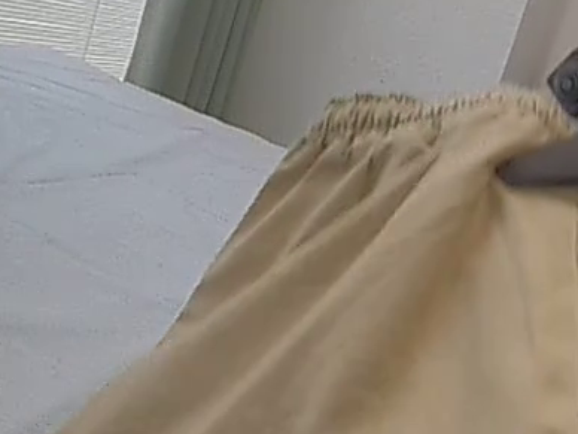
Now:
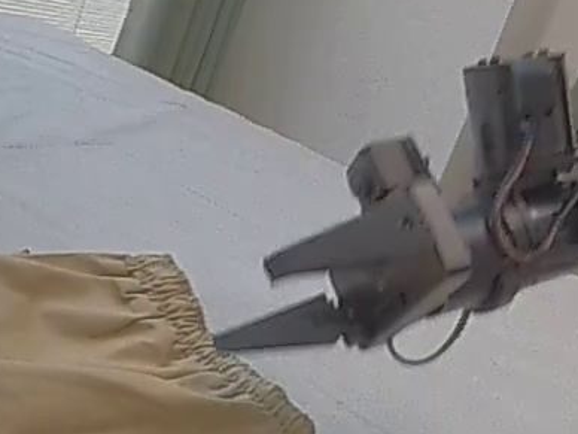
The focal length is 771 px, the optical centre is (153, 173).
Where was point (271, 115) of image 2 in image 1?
[289, 133]
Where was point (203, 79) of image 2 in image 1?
[218, 100]
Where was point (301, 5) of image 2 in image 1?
[311, 20]
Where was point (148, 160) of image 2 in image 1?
[170, 186]
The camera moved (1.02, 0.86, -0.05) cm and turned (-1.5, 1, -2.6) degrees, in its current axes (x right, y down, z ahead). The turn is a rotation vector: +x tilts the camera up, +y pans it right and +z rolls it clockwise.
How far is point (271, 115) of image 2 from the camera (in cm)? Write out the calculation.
Match in image 1: (289, 133)
Lens distortion: small
Corrected for the turn = (289, 133) rotated by (1.5, -1, 2.6) degrees = (278, 119)
Shift in x = 278 - 271 = 7 px, too small to triangulate
Depth ≈ 227.7 cm
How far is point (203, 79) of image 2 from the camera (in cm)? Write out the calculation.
Match in image 1: (218, 100)
Lens distortion: small
Corrected for the turn = (218, 100) rotated by (1.5, -1, 2.6) degrees = (208, 82)
Shift in x = 208 - 203 = 5 px, too small to triangulate
Depth ≈ 228.5 cm
